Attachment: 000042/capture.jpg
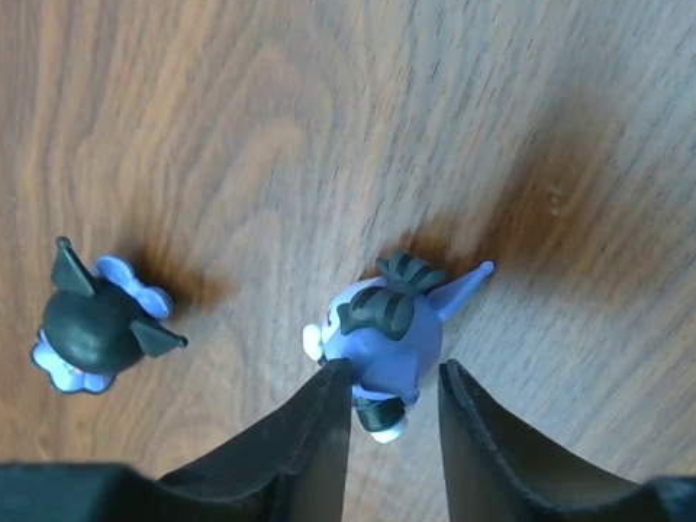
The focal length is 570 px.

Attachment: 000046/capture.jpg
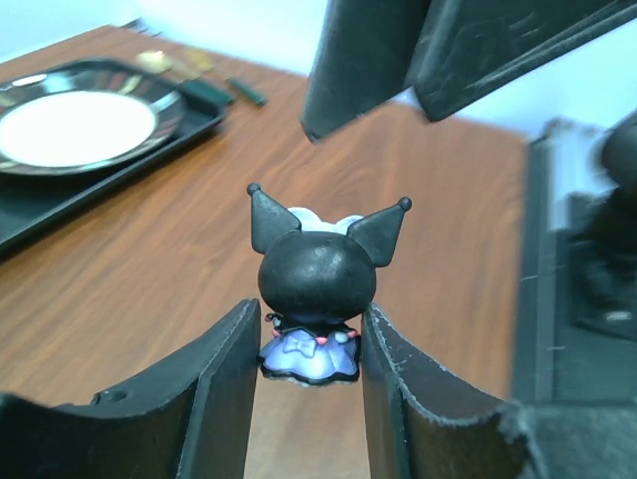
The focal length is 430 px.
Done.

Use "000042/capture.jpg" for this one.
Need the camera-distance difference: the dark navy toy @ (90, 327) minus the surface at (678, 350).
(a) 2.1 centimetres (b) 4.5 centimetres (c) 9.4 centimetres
(b) 4.5 centimetres
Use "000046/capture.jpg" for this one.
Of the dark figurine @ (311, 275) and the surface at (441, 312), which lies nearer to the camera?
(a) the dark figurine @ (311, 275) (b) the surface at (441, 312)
(a) the dark figurine @ (311, 275)
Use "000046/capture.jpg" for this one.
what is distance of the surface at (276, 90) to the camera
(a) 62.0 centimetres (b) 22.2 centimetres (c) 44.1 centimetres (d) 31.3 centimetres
(a) 62.0 centimetres
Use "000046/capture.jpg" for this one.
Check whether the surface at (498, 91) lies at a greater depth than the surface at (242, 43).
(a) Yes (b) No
(b) No
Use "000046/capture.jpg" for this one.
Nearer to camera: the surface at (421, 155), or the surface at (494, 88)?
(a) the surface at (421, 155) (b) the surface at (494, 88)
(b) the surface at (494, 88)
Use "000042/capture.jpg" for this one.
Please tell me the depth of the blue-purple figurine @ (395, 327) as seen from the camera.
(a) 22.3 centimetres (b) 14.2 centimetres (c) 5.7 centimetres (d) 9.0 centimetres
(b) 14.2 centimetres
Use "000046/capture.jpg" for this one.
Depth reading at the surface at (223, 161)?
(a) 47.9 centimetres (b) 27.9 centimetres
(a) 47.9 centimetres
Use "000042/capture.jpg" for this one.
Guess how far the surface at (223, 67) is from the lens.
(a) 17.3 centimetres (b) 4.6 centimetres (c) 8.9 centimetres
(a) 17.3 centimetres
